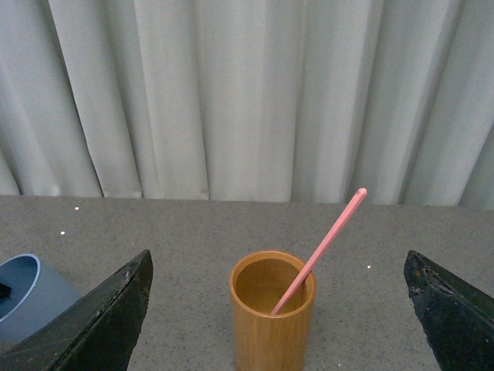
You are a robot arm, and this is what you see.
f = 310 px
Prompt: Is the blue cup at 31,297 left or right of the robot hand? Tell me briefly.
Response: That's left.

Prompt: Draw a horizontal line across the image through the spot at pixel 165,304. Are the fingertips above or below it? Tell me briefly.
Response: The fingertips appear above the spot at pixel 165,304 in the image.

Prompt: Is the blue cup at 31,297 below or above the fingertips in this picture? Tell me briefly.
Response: In the picture, the blue cup at 31,297 is below the fingertips.

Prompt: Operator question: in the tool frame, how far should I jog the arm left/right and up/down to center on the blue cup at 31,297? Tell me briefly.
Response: Shift 23.2 cm left and 18.5 cm down.

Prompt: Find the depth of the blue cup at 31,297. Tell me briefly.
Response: 31.4 cm or so.

